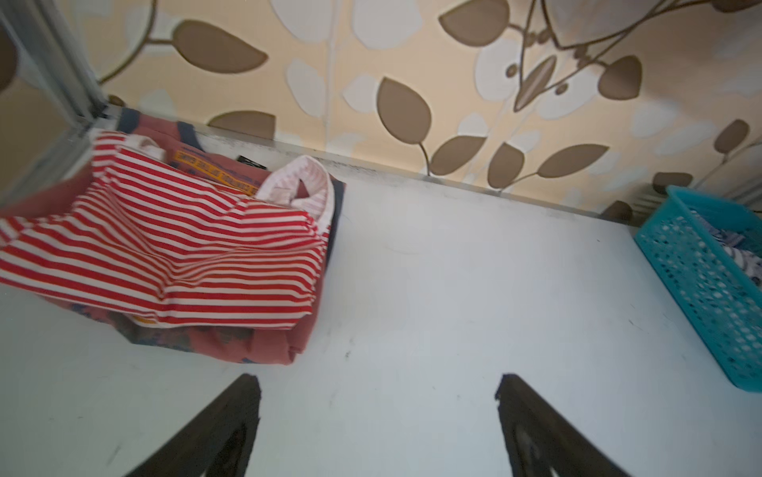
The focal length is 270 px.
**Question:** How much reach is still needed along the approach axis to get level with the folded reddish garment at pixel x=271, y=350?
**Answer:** Still 10.2 cm.

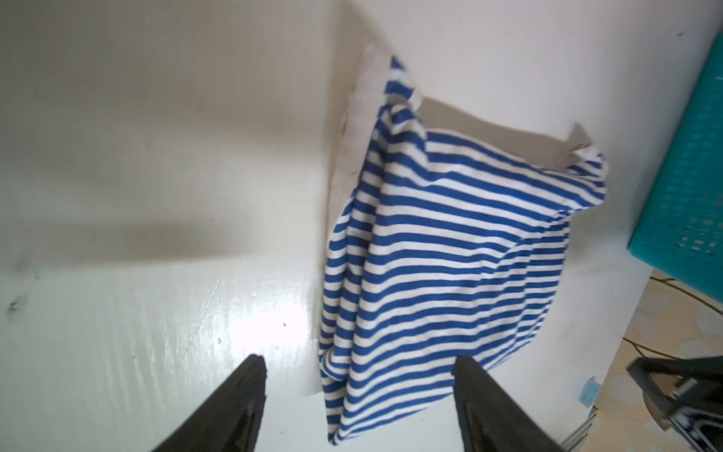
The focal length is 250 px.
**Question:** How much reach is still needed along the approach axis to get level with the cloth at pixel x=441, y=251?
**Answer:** Still 7.1 cm.

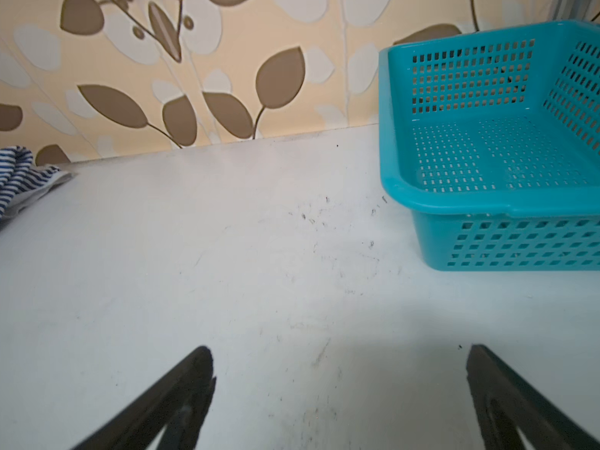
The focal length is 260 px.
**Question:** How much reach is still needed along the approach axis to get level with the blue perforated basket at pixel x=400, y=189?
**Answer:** Still 9.5 cm.

